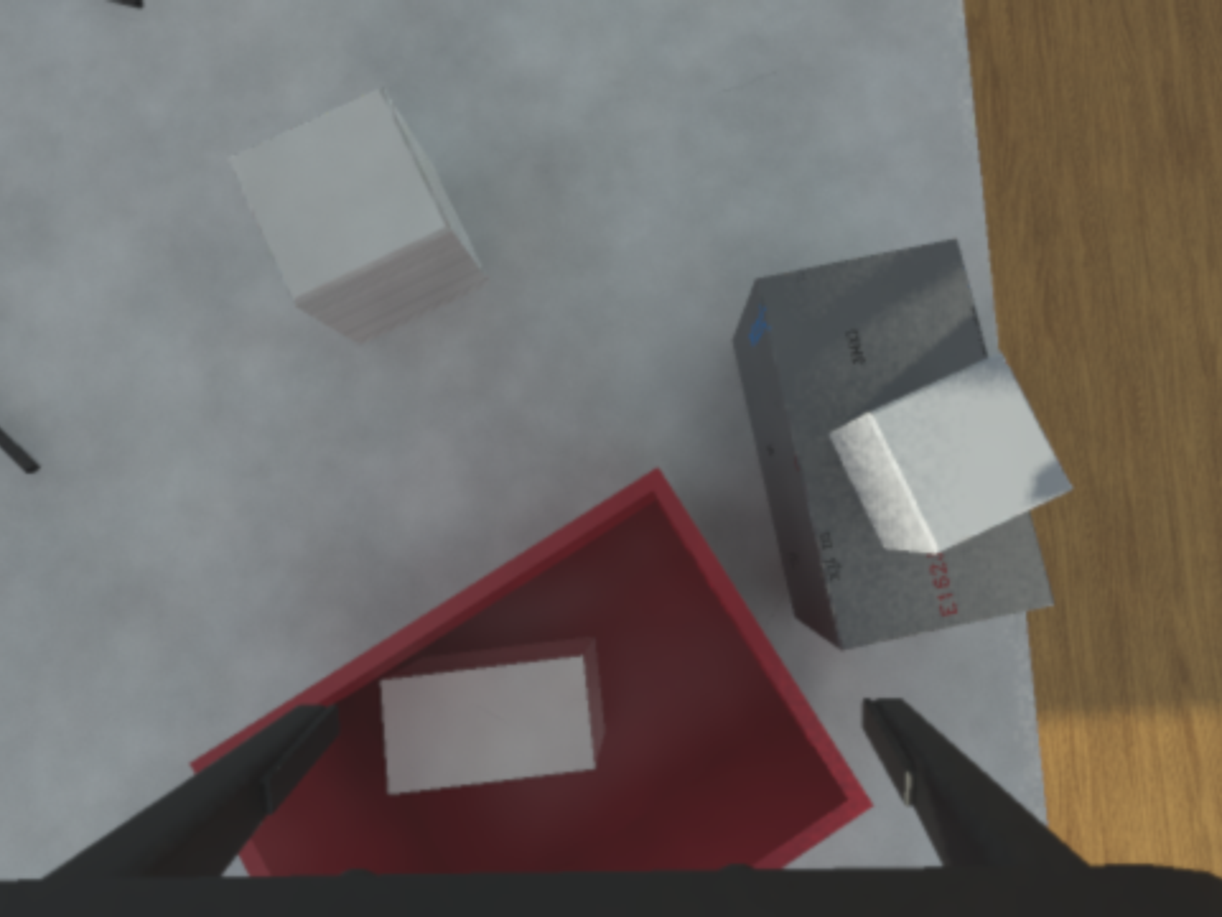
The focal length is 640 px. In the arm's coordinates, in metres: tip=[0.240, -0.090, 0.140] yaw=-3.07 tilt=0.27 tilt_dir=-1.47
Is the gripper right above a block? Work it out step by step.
Block: at (492, 714)
Spot straight below the gripper: (634, 609)
Offset right in the picture ≈ -0.046 m
Offset up in the picture ≈ -0.028 m
Picture right, in the arm's axes = (cos(yaw), sin(yaw)) = (cos(-3.07), sin(-3.07)) = (-0.997, -0.072)
Picture up, in the arm's axes = (-sin(yaw), cos(yaw)) = (0.072, -0.997)
Move = offset right · picture right + offset up · picture up = -0.046 · (-0.997, -0.072) + (-0.028) · (0.072, -0.997) = (0.044, 0.031) m
New position = tip + move = (0.240, -0.090) + (0.044, 0.031) = (0.284, -0.059) m
Distance to move = √(0.044² + 0.031²) = 0.054 m
Lined up (within 0.02 m)? 0.054 ≥ 0.02, so no
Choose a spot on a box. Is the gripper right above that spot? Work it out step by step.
Box: at (833, 375)
Spot straight below the gripper: (634, 609)
Offset right in the picture ≈ 0.064 m
Offset up in the picture ≈ 0.078 m
Picture right, in the arm's axes = (cos(yaw), sin(yaw)) = (cos(-3.07), sin(-3.07)) = (-0.997, -0.072)
Picture up, in the arm's axes = (-sin(yaw), cos(yaw)) = (0.072, -0.997)
Move = offset right · picture right + offset up · picture up = 0.064 · (-0.997, -0.072) + 0.078 · (0.072, -0.997) = (-0.058, -0.082) m
New position = tip + move = (0.240, -0.090) + (-0.058, -0.082) = (0.182, -0.172) m
Distance to move = √((-0.058)² + (-0.082)²) = 0.100 m
Lined up (within 0.02 m)? 0.100 ≥ 0.02, so no
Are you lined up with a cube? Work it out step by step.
Cube: at (950, 459)
Spot straight below the gripper: (634, 609)
Offset right in the picture ≈ 0.081 m
Offset up in the picture ≈ 0.048 m
Picture right, in the arm's axes = (cos(yaw), sin(yaw)) = (cos(-3.07), sin(-3.07)) = (-0.997, -0.072)
Picture up, in the arm's axes = (-sin(yaw), cos(yaw)) = (0.072, -0.997)
Move = offset right · picture right + offset up · picture up = 0.081 · (-0.997, -0.072) + 0.048 · (0.072, -0.997) = (-0.077, -0.054) m
New position = tip + move = (0.240, -0.090) + (-0.077, -0.054) = (0.163, -0.144) m
Distance to move = √((-0.077)² + (-0.054)²) = 0.094 m
Lined up (within 0.02 m)? 0.094 ≥ 0.02, so no
